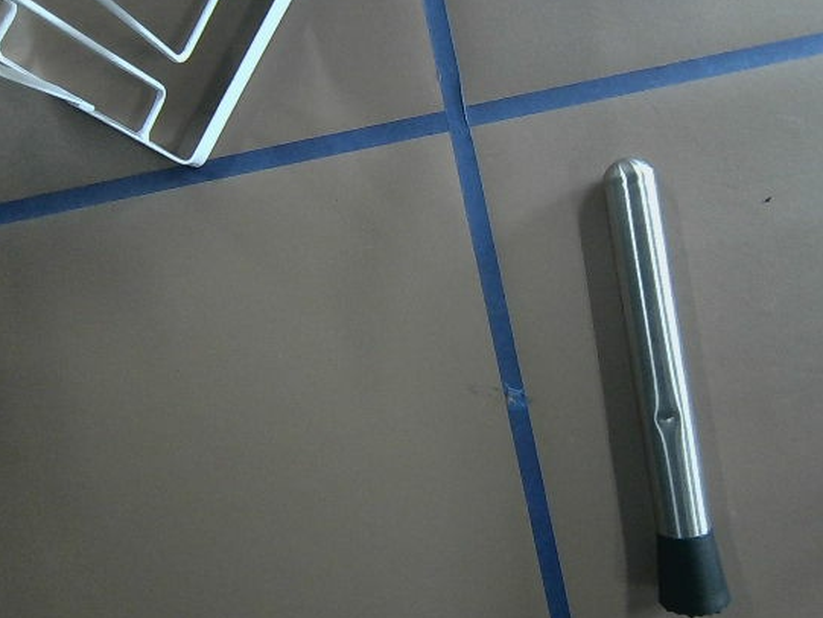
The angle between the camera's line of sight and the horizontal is 84°.
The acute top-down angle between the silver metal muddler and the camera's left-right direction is 82°.
